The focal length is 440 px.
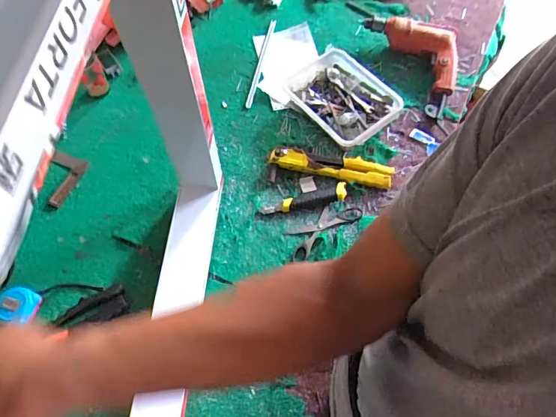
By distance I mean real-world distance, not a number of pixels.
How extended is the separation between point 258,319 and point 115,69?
0.867 metres

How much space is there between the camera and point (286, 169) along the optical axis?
0.883 m

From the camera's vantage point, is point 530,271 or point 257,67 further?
point 257,67

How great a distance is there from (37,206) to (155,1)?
583mm

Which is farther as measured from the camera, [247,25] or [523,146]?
[247,25]

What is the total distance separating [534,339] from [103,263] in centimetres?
75.6

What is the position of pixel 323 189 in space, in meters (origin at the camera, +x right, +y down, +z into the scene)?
(0.089, -0.038, 0.863)

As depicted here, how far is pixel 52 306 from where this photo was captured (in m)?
0.786

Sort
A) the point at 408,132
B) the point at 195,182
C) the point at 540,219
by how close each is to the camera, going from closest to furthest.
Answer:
1. the point at 540,219
2. the point at 195,182
3. the point at 408,132

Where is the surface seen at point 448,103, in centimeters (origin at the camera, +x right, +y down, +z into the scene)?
(37.3, -23.1, 95.9)

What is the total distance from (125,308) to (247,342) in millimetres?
485

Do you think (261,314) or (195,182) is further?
(195,182)

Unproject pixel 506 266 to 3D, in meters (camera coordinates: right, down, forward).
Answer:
(0.120, 0.030, 0.229)

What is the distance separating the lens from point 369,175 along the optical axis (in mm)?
863

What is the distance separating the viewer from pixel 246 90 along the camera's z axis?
3.360ft

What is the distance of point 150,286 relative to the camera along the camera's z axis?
800 mm

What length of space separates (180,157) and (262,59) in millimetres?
407

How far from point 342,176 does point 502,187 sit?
0.638 meters

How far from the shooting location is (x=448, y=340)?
0.279 m

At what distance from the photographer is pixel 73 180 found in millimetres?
904

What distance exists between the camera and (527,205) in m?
0.220

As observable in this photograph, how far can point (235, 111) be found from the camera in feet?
3.263

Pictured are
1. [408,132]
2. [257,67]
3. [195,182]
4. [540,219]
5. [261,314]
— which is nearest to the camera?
[540,219]
